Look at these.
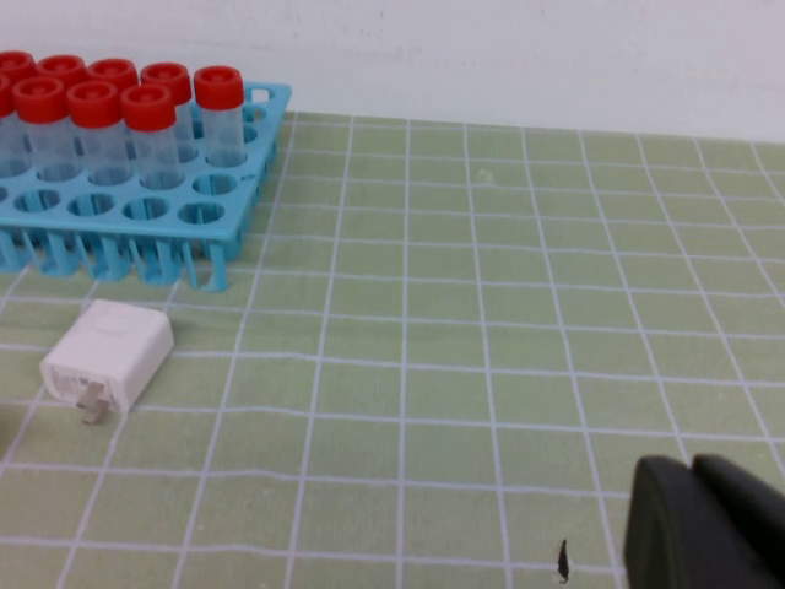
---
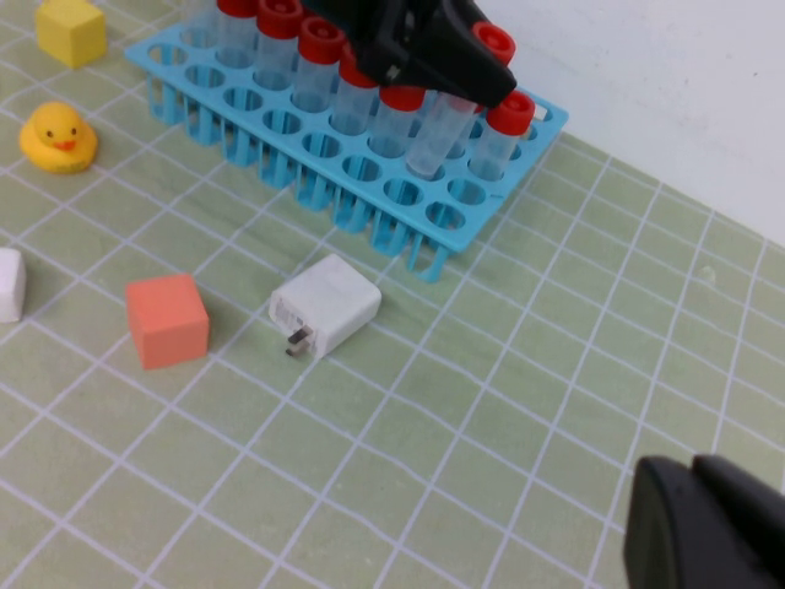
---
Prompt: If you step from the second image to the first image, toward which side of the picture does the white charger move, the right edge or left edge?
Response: Left edge

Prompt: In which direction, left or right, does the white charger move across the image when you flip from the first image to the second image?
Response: Right

